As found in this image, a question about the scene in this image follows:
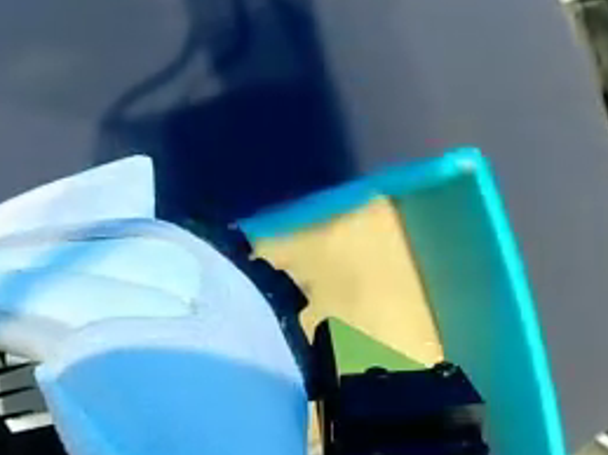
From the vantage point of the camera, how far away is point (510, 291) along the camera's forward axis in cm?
24.2

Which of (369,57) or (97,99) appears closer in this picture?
(97,99)

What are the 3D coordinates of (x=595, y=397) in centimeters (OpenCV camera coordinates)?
(28.5, 18.3, 41.4)

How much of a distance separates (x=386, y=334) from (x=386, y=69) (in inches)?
8.06

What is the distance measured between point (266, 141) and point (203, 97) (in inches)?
2.26

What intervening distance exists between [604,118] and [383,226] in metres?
0.25

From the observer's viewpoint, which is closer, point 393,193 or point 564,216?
point 393,193

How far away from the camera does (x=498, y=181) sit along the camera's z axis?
0.39m

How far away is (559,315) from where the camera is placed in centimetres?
40.2

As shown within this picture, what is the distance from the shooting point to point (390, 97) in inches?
14.60

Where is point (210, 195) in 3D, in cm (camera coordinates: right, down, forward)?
(-6.8, -2.2, 35.4)

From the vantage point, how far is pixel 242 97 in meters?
0.35

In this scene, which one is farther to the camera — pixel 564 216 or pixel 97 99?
pixel 564 216

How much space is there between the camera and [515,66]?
38.7 cm

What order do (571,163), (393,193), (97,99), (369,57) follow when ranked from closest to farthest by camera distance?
(393,193), (97,99), (369,57), (571,163)

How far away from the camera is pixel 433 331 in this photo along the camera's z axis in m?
0.38

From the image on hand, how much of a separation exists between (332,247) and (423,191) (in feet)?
0.28

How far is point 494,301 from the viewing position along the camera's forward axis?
266 millimetres

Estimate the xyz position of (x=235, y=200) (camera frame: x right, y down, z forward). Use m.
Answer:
(-0.049, -0.019, 0.356)

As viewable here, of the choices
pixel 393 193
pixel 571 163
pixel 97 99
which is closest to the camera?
pixel 393 193

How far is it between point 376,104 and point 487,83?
10.2 centimetres

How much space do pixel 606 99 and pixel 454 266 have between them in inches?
53.14

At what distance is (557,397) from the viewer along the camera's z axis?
16.02 inches
